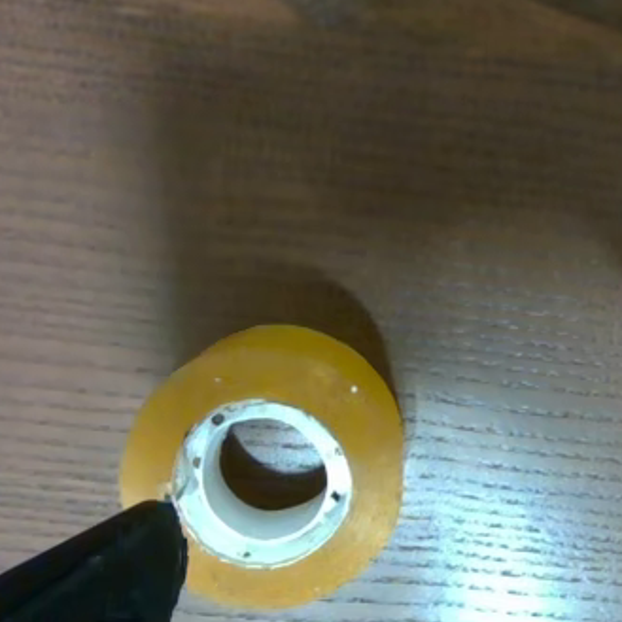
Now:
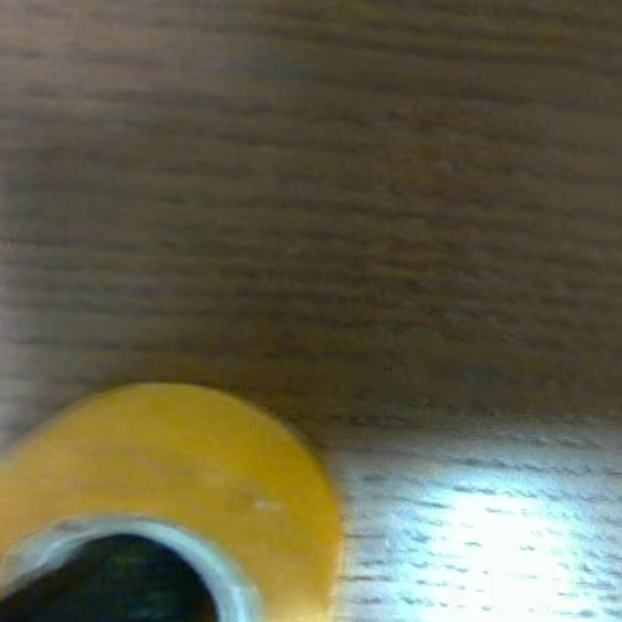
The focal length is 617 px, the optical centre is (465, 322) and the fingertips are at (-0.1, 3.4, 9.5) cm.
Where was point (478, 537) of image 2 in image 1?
[499, 522]
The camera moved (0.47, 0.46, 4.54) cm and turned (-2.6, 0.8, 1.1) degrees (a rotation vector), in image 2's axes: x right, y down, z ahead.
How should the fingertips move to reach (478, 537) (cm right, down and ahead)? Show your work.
In image 1: (499, 522)
Lens distortion: small
With the camera's turn undone = (499, 522) rotated by (2.6, -0.8, -1.1) degrees = (493, 491)
Parallax in y = 491 − 537 = -46 px
Pixels from centre = 491 − 322 = 169 px
Depth = (focal length × move down − pixels from centre × move ahead) / parallax = (617 × 0.46 − 169 × 4.54) / (-46) = (283.82 − 767.26) / (-46) = -483.44 / (-46) = 10.5 cm
Right of the camera = (x − centre x) × depth / focal length = (478 − 465) × 10.5 / 617 = 0.2 cm
Down from the camera = (y − centre y) × depth / focal length = (537 − 322) × 10.5 / 617 = 3.7 cm
Offset = (right, down, depth) − fingertips = (0.2, 3.7, 10.5) − (-0.1, 3.4, 9.5) = (0.3, 0.3, 1.0) cm
Between the fingers? maybe
